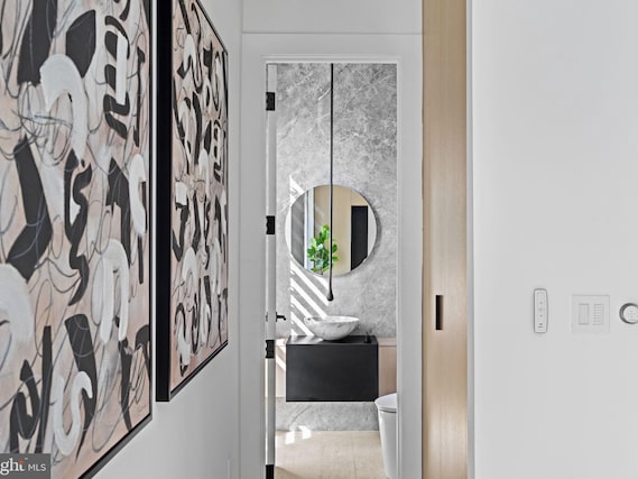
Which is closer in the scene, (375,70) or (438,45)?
(438,45)

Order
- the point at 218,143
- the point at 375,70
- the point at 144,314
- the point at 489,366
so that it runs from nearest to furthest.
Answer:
the point at 144,314
the point at 489,366
the point at 218,143
the point at 375,70

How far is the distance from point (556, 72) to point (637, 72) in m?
0.25

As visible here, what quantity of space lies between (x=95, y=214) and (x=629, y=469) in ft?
5.64

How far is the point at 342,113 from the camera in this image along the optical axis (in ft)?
14.9

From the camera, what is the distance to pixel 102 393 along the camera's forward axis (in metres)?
1.07

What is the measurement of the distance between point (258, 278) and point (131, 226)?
1.86 metres

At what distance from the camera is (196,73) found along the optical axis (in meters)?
1.87

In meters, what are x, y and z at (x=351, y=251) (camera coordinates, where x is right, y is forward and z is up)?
(0.24, 4.59, -0.09)

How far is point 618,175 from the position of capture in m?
1.90

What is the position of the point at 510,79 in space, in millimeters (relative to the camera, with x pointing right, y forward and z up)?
(600, 1916, 502)

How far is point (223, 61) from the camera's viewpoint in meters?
2.46

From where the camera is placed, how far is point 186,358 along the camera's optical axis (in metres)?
1.71

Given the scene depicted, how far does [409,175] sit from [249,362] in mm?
1228

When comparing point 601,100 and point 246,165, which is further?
point 246,165

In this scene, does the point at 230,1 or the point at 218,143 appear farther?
the point at 230,1

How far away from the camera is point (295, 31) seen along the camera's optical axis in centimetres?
311

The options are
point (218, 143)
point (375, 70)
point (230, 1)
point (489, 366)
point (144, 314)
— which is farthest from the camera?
point (375, 70)

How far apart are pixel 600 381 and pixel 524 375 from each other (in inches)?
9.3

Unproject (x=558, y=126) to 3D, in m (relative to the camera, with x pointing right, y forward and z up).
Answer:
(0.75, 1.92, 0.36)

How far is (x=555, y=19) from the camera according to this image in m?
1.91

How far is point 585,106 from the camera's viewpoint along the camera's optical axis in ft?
6.28

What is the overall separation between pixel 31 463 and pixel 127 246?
49cm
